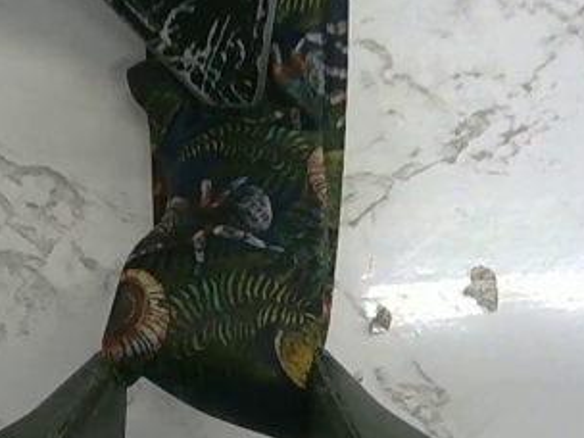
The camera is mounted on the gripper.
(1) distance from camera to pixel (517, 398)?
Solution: Approx. 18.2 cm
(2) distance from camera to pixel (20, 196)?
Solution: Approx. 17.5 cm
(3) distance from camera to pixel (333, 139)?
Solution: Approx. 17.0 cm
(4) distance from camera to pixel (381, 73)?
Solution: Approx. 17.5 cm
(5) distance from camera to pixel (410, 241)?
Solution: Approx. 17.8 cm
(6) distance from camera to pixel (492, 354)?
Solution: Approx. 18.1 cm
